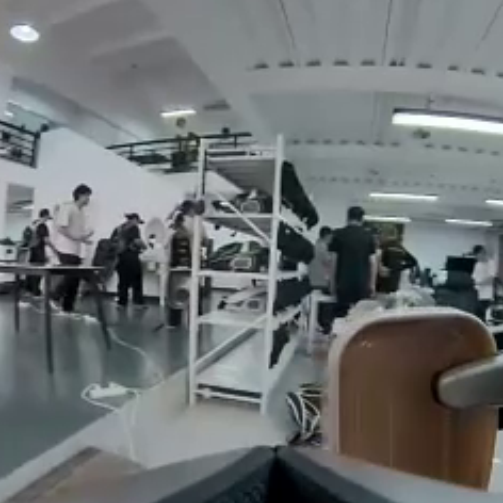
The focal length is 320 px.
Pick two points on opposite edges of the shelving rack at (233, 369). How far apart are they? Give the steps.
Real span ~ 186.1 cm
Opposite edges: (242, 401), (251, 145)
Span in the image = sqrt((251 - 242)**2 + (401 - 145)**2) = 256 px
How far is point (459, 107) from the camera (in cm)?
259.2
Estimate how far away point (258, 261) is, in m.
2.330
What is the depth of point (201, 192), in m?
2.203
